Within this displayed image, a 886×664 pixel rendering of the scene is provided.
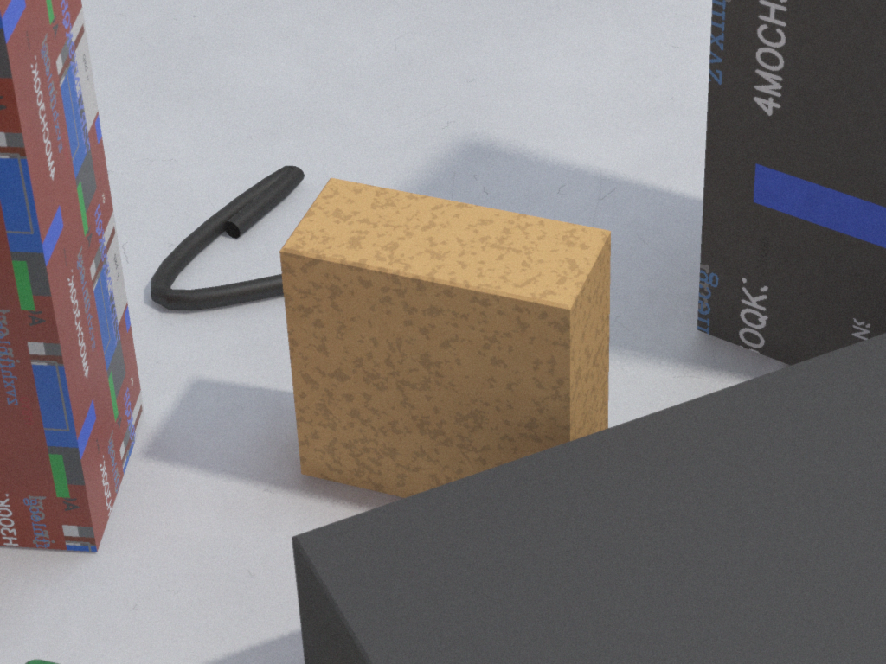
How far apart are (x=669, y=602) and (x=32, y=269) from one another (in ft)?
0.577

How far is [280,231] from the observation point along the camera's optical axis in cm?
74.5

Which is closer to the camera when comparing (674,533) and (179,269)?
(674,533)

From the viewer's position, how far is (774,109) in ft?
2.077

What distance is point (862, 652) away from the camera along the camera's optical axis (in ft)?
1.739

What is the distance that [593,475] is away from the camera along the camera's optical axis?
1.900 ft

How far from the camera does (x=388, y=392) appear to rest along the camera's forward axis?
2.037ft

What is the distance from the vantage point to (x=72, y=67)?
58.3 centimetres

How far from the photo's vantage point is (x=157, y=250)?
2.425ft

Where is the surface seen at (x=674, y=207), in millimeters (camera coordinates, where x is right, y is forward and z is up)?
(75, 747, 40)

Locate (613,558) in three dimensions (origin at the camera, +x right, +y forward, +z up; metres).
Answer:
(0.041, 0.556, -0.054)

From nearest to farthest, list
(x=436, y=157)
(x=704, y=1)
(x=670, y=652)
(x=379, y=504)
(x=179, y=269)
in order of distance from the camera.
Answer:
(x=670, y=652) < (x=379, y=504) < (x=179, y=269) < (x=436, y=157) < (x=704, y=1)

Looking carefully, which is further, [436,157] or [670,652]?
[436,157]

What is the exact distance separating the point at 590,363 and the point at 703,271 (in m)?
0.083

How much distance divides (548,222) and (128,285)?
6.81 inches

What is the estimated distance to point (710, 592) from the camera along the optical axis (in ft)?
1.792

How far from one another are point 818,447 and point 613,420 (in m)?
0.095
